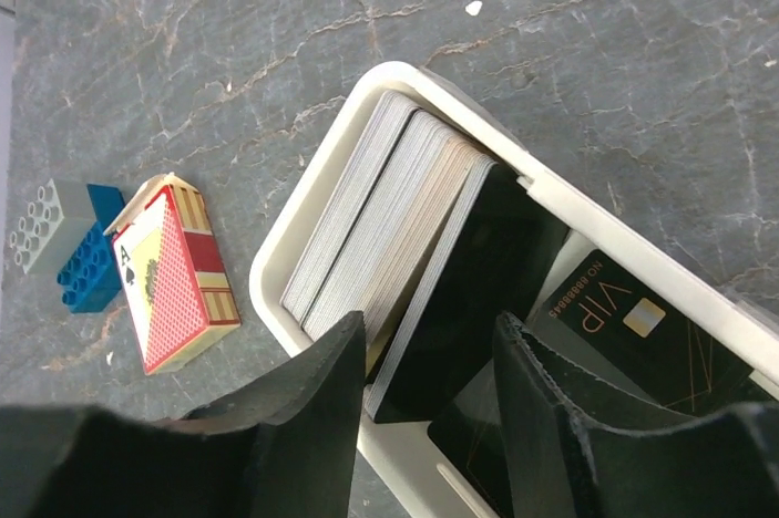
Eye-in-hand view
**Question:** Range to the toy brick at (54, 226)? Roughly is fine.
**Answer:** 297mm

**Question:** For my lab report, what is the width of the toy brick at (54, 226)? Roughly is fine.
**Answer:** 37mm

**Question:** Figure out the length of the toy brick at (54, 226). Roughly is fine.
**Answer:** 69mm

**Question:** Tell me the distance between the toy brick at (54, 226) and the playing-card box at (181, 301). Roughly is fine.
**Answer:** 115mm

